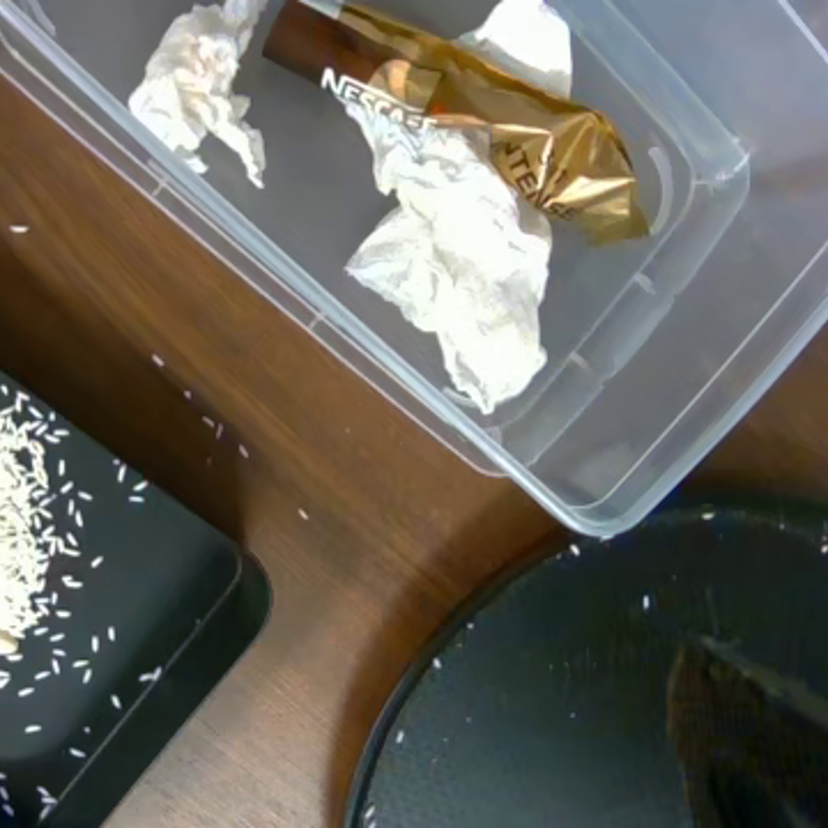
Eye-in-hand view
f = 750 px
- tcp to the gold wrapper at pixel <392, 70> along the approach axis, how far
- The forward distance from the fingertips along the approach axis to the gold wrapper at pixel <392, 70> is 239 mm.
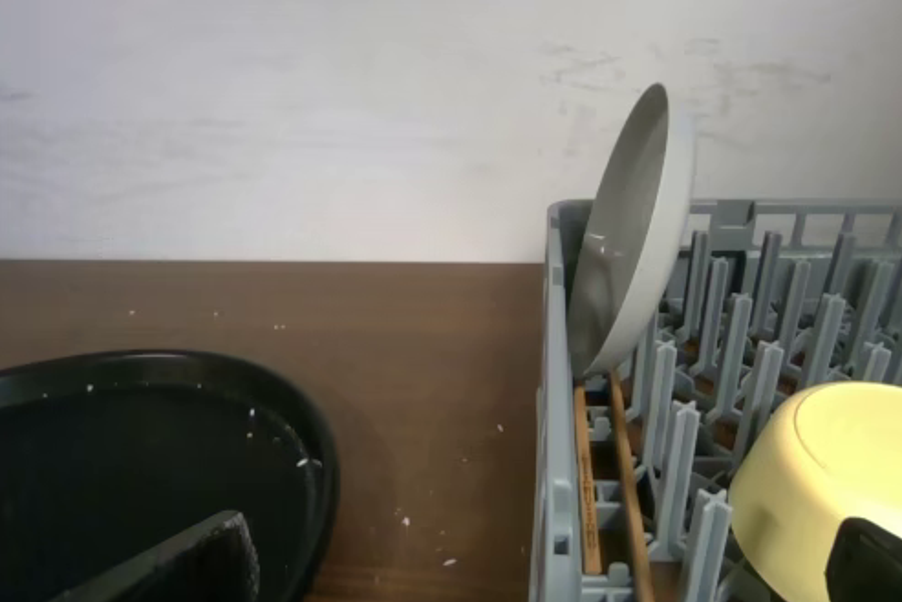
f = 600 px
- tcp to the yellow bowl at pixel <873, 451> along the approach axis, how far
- The forward distance from the fingertips along the approach axis to the yellow bowl at pixel <873, 451> is 111 mm.
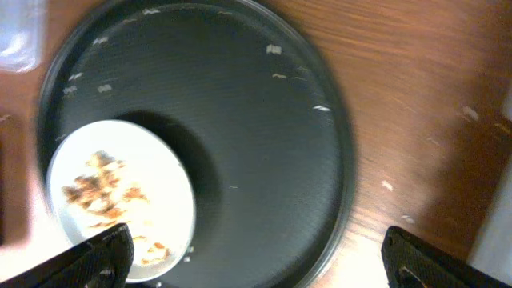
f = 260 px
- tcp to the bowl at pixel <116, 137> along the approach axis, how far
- The forward distance from the fingertips along the approach axis to the bowl at pixel <116, 137> is 194 mm.
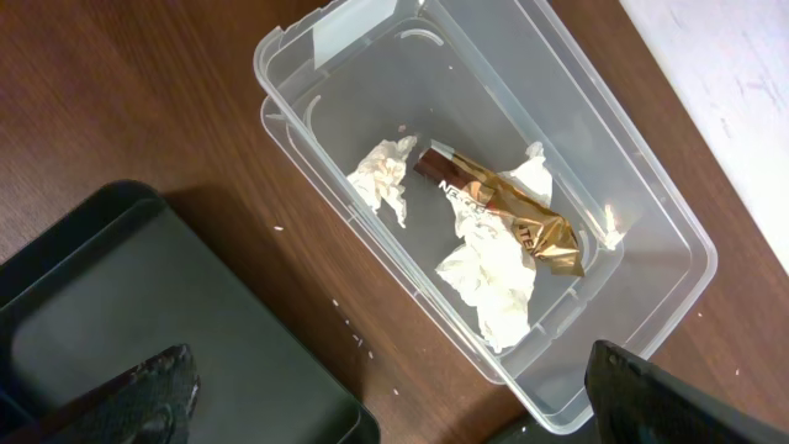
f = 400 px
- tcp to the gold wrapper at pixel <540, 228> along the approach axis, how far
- The forward distance from the fingertips along the approach axis to the gold wrapper at pixel <540, 228> is 224 mm.
